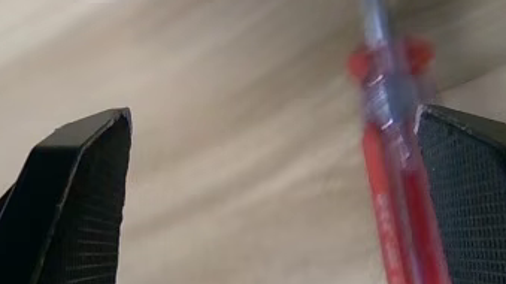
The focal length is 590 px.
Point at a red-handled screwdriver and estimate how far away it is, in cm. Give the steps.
Pixel: (391, 66)
Opposite edges: (352, 55), (428, 44)
Size in the image = √((428 - 352)² + (55 - 44)²) = 77 px
Real size ≈ 2.0 cm
Distance from the camera = focal length × real size / size in the image = 590 × 2.0 / 77 = 15.3 cm
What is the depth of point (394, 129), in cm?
15.7
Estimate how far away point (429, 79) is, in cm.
16.3
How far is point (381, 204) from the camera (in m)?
0.158
